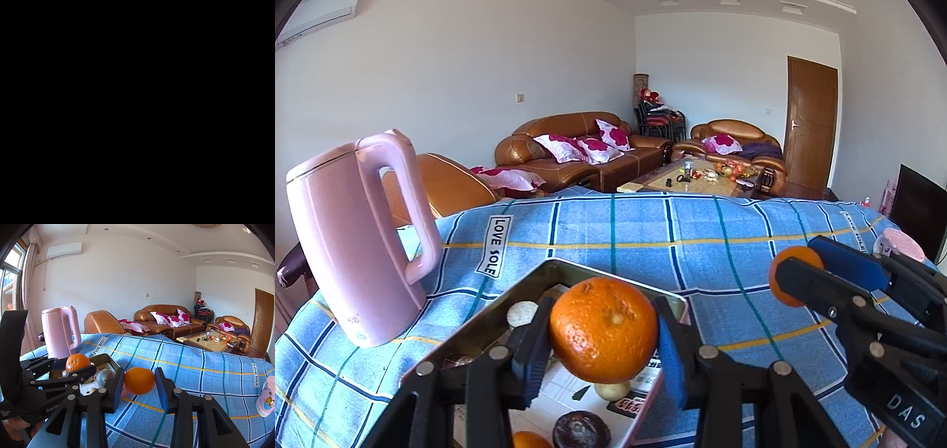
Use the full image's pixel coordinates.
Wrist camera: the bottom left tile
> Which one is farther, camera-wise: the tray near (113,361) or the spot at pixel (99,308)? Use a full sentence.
Given the tray near (113,361) and the spot at pixel (99,308), the farther one from the lens is the spot at pixel (99,308).
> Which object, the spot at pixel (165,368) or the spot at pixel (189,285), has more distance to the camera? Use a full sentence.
Of the spot at pixel (165,368) and the spot at pixel (189,285), the more remote from the camera is the spot at pixel (189,285).
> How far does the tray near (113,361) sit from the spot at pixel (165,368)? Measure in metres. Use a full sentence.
The real-world distance between the spot at pixel (165,368) and the tray near (113,361) is approximately 0.15 meters.
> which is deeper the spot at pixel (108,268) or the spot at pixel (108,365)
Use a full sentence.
Of the spot at pixel (108,268) and the spot at pixel (108,365), the one farther from the camera is the spot at pixel (108,268).
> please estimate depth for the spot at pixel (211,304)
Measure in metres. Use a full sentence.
From the lens, the spot at pixel (211,304) is about 3.16 meters away.
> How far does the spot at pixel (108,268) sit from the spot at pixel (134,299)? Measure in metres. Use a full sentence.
The distance separating the spot at pixel (134,299) and the spot at pixel (108,268) is roughly 1.02 meters.
